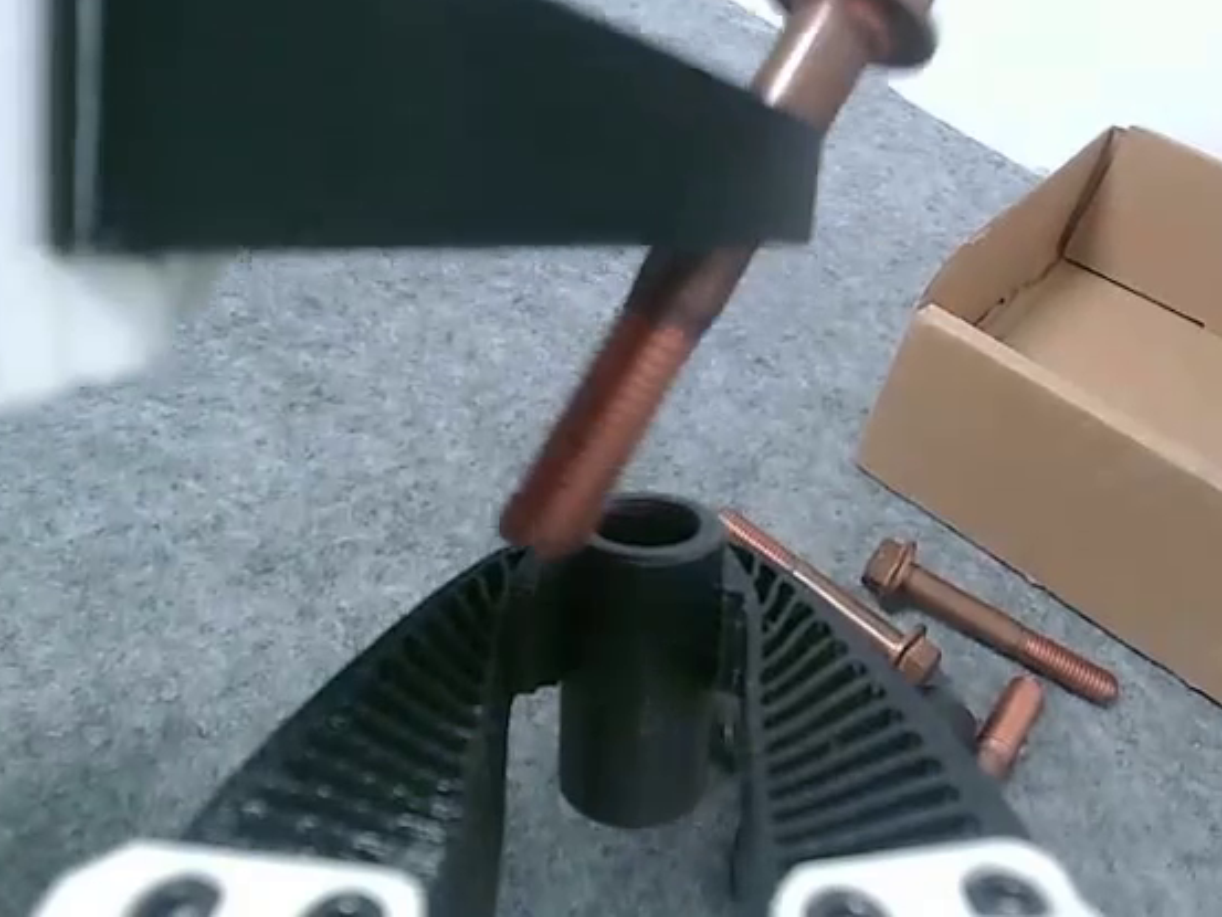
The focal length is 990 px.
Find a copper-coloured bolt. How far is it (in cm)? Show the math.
Location: (893, 575)
Opposite edges: (870, 557), (1099, 703)
Size in the image = sqrt((1099 - 870)**2 + (703 - 557)**2) = 272 px
Actual size ~ 7.4 cm
Distance = focal length * actual size / size in the image = 990 * 7.4 / 272 = 26.9 cm
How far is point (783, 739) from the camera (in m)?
0.092
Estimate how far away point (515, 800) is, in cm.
23.5
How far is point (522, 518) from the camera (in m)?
0.119
